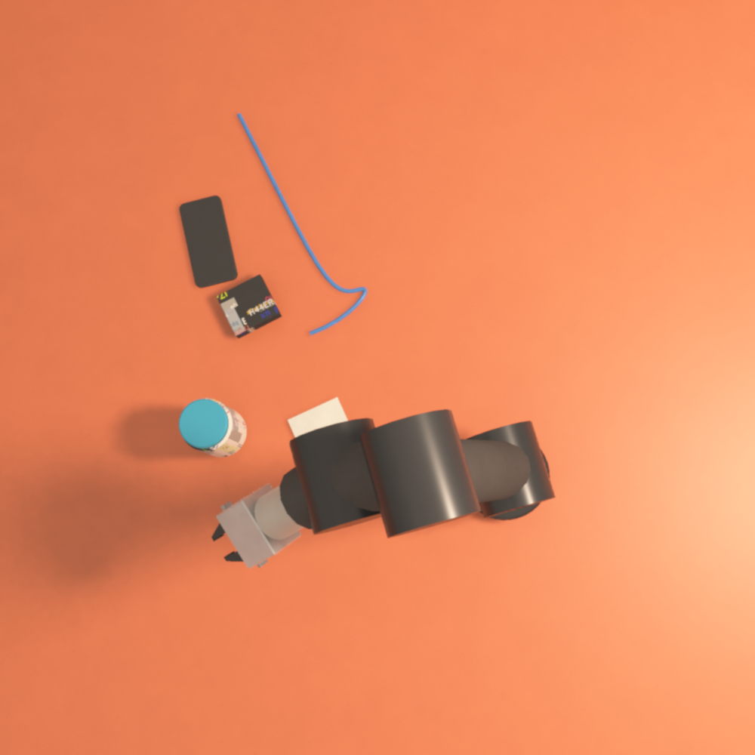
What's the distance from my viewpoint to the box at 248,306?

Estimated at 166cm.

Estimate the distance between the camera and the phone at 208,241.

170cm or so.

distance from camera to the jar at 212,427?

153cm or so.

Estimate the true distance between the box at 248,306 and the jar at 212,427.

23cm or so.

